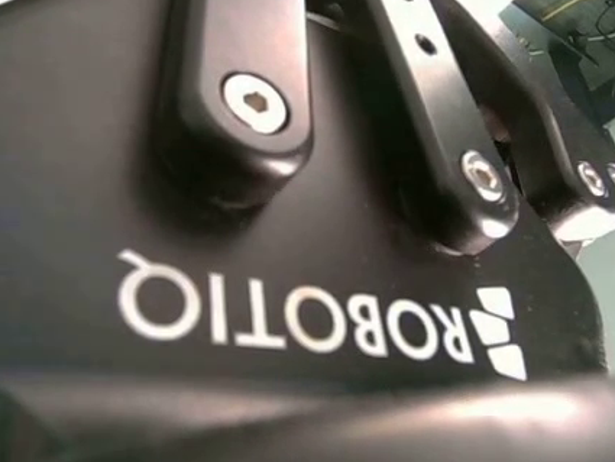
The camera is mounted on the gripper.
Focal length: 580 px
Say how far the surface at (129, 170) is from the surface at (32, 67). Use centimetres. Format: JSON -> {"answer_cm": 1.8}
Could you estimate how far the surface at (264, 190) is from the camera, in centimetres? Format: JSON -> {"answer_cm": 7.1}
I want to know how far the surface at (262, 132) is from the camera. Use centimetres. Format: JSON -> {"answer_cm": 6.9}
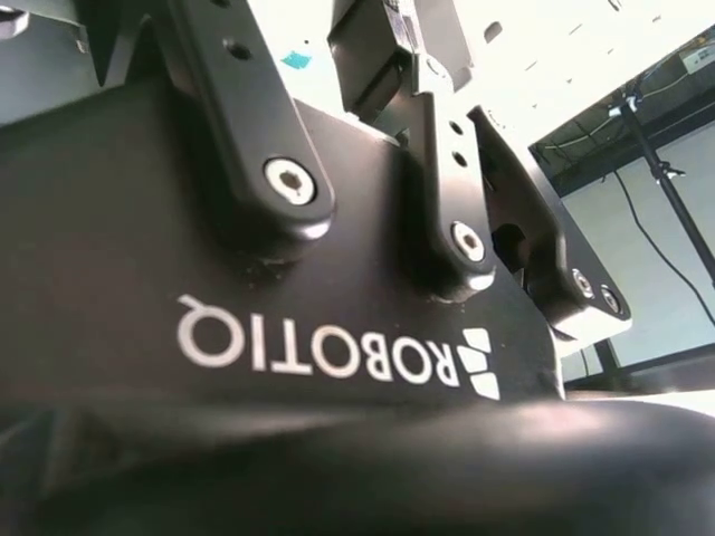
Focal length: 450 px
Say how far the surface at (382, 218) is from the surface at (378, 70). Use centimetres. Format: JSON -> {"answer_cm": 7.0}
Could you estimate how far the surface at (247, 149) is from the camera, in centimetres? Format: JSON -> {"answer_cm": 6.7}
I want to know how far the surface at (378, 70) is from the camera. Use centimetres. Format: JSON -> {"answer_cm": 13.8}
